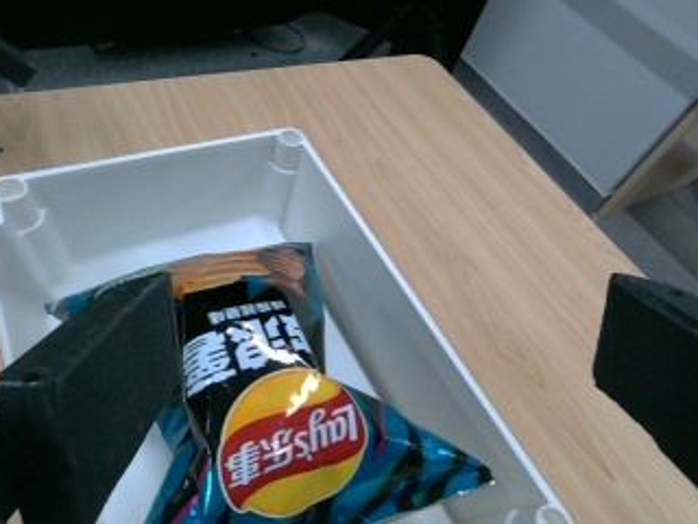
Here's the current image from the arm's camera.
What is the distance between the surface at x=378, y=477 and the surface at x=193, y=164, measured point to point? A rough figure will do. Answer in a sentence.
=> Taking depth into account, the surface at x=378, y=477 and the surface at x=193, y=164 are 22 centimeters apart.
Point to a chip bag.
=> x=286, y=426
